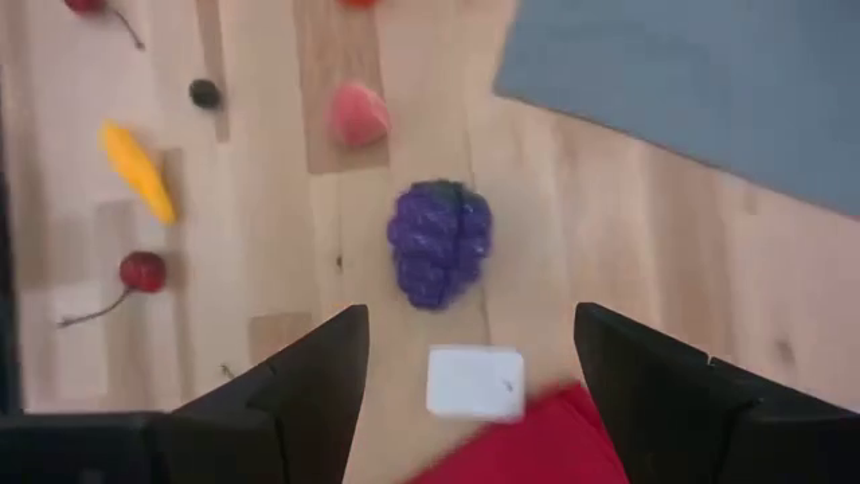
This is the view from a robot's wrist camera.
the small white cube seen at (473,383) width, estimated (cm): 5
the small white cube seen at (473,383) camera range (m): 0.22
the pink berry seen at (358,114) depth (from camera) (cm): 21
